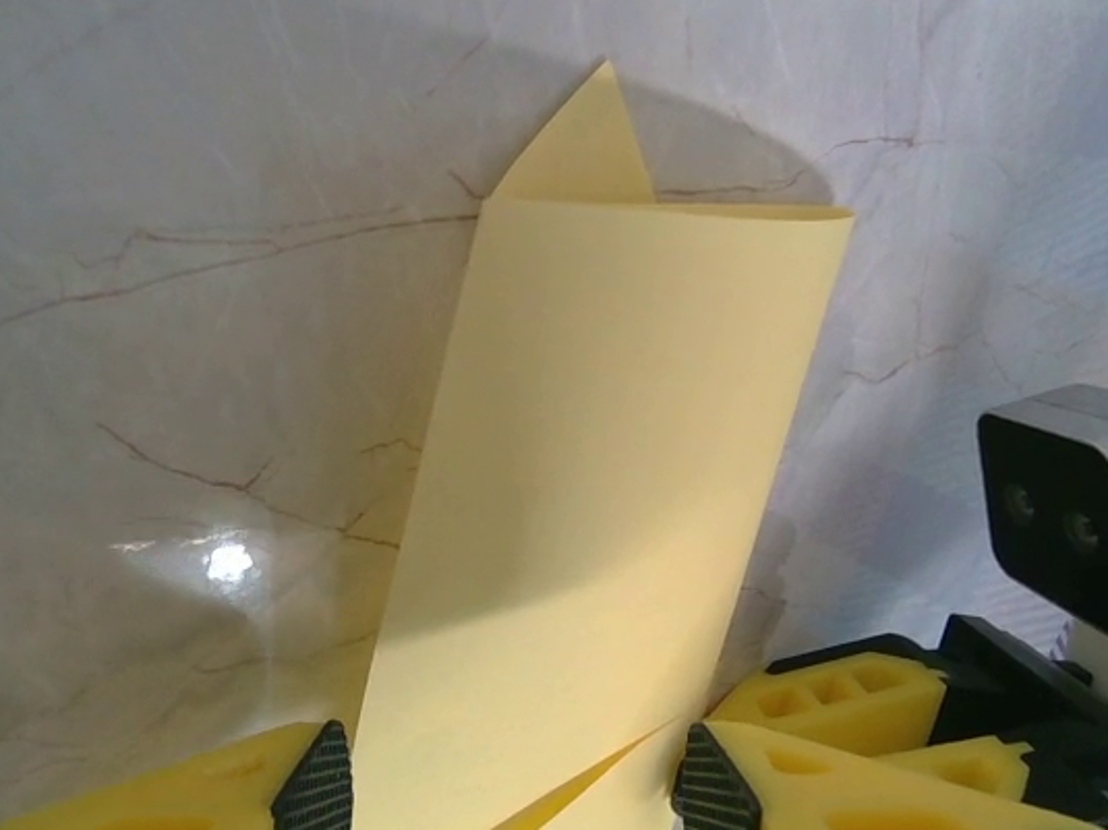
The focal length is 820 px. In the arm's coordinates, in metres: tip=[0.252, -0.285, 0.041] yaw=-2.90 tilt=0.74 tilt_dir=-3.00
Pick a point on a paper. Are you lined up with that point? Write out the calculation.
Paper: at (632, 338)
Where the gripper would land, going straight down: (398, 660)
Offset right in the picture ≈ 0.039 m
Offset up in the picture ≈ 0.036 m
Picture right, in the arm's axes = (cos(yaw), sin(yaw)) = (cos(-2.90), sin(-2.90)) = (-0.971, -0.239)
Picture up, in the arm's axes = (-sin(yaw), cos(yaw)) = (0.239, -0.971)
Move = offset right · picture right + offset up · picture up = 0.039 · (-0.971, -0.239) + 0.036 · (0.239, -0.971) = (-0.029, -0.044) m
Target = tip + move = (0.252, -0.285) + (-0.029, -0.044) = (0.223, -0.329) m
Length of the move = √((-0.029)² + (-0.044)²) = 0.053 m
Lined up (within 0.02 m)? 0.053 ≥ 0.02, so no
